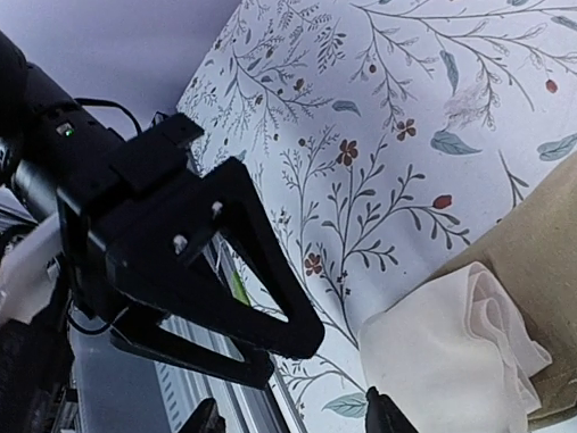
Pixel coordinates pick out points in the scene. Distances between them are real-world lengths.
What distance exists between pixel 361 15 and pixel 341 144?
11.6cm

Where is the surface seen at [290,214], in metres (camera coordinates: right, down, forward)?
(0.002, -0.002, 0.282)

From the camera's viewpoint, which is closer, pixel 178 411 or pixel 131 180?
pixel 131 180

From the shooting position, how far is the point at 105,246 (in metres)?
0.111

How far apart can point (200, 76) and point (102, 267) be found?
0.440 m

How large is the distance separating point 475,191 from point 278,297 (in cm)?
11.2

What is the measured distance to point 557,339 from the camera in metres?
0.124

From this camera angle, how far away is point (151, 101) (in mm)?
604

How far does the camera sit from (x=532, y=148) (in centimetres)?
15.9

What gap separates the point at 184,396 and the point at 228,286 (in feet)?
0.379

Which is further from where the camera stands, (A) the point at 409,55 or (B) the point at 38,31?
(B) the point at 38,31

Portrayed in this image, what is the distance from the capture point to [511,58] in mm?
175

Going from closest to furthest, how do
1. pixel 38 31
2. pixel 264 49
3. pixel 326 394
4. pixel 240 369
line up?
1. pixel 240 369
2. pixel 326 394
3. pixel 264 49
4. pixel 38 31

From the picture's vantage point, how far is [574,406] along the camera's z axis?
0.351 feet

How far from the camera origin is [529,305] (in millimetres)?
137

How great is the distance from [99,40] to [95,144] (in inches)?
18.70

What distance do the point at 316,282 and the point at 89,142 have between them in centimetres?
16.0

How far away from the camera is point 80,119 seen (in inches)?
6.02

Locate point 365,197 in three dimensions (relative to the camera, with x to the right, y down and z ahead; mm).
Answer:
(47, -12, 233)

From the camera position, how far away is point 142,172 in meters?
0.128

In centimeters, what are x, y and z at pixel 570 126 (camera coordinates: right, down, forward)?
(13.2, -4.2, 14.5)

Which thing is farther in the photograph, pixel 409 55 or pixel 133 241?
pixel 409 55

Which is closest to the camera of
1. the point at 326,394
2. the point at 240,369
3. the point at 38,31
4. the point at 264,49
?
the point at 240,369
